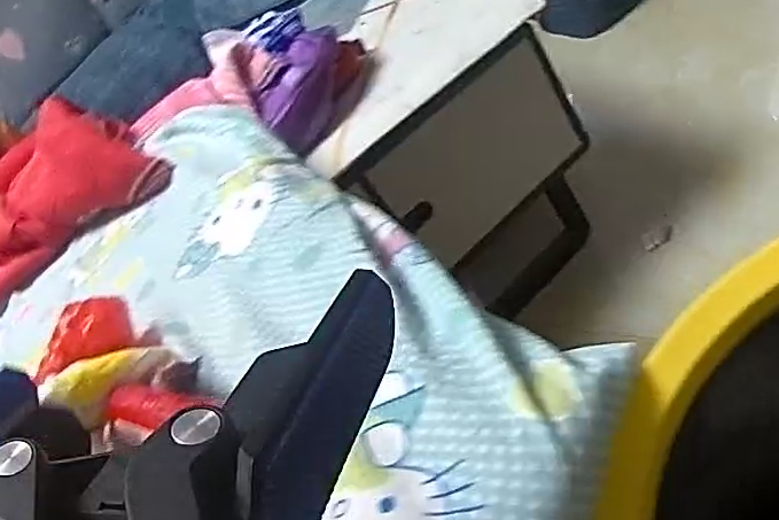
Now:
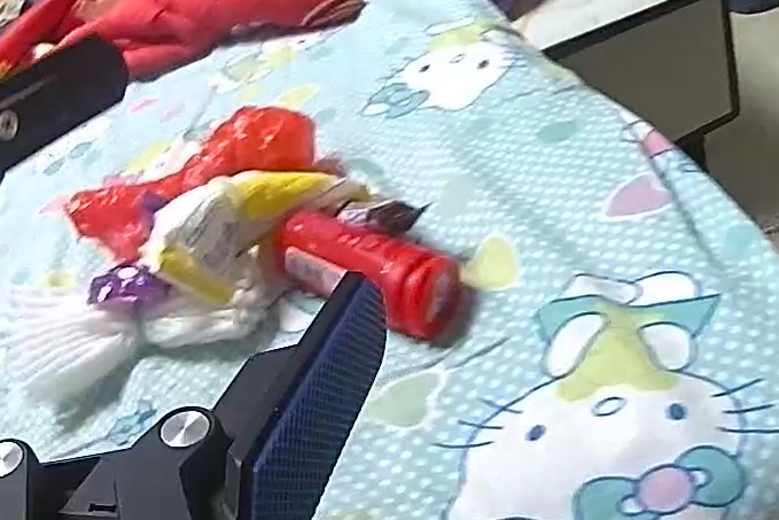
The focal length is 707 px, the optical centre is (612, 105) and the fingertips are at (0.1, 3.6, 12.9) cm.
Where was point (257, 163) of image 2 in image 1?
[83, 353]
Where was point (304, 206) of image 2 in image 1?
[122, 381]
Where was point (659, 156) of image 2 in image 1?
[397, 255]
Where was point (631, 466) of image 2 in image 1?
out of view
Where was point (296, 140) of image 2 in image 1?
[113, 322]
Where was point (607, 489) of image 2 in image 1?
out of view
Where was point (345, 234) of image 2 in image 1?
[148, 399]
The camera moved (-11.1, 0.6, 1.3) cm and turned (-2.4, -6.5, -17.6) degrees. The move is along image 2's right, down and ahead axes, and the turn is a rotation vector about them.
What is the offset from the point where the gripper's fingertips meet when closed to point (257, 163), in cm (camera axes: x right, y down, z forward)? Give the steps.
In image 1: (83, 353)
Lens distortion: too large to triangulate
Depth ≈ 32.4 cm
Right of the camera ≈ -18.0 cm
Down from the camera ≈ 2.9 cm
Offset = (right, down, depth) - fingertips = (-18.0, 2.9, 32.4) - (0.1, 3.6, 12.9) = (-18.1, -0.7, 19.5) cm
Between the fingers? no
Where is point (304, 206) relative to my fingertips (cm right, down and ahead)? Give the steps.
In image 1: (122, 381)
Lens distortion: too large to triangulate
Depth ≈ 30.7 cm
Right of the camera ≈ -14.5 cm
Down from the camera ≈ 4.7 cm
Offset = (right, down, depth) - fingertips = (-14.5, 4.7, 30.7) - (0.1, 3.6, 12.9) = (-14.6, 1.1, 17.8) cm
Between the fingers? no
